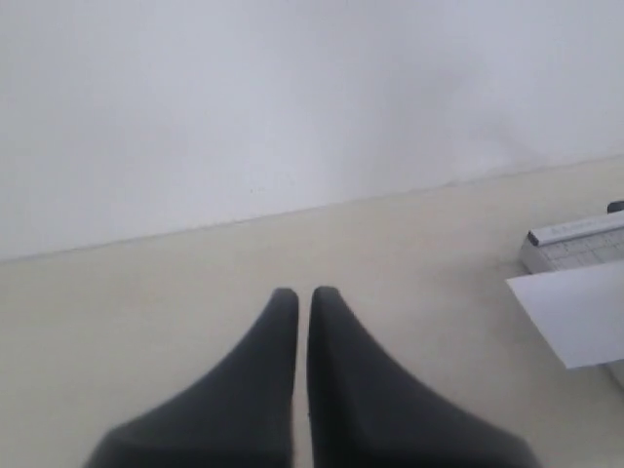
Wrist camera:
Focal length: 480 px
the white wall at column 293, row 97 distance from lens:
556 millimeters.
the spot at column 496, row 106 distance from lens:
629 millimeters.
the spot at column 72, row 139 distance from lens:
533 millimeters.
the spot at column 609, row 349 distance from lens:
428 millimeters.
